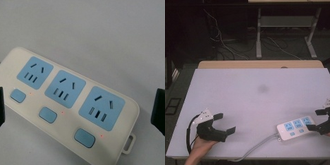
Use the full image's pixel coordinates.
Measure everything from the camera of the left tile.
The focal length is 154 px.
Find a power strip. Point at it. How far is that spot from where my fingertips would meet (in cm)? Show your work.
Where the fingertips would meet: at (73, 89), depth ~ 11.2 cm
Power strip: at (64, 101), depth ~ 15.5 cm
Forward = object depth - fingertip depth = 15.5 - 11.2 = 4.3 cm
Right of the fingertips ~ -0.6 cm
Down from the fingertips ~ 1.5 cm
Straight-line distance = sqrt(forward**2 + right**2 + down**2) = sqrt(4.3**2 + (-0.6)**2 + 1.5**2) = 4.6 cm
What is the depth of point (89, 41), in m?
0.216
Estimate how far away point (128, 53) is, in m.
0.196
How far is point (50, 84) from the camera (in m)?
0.167
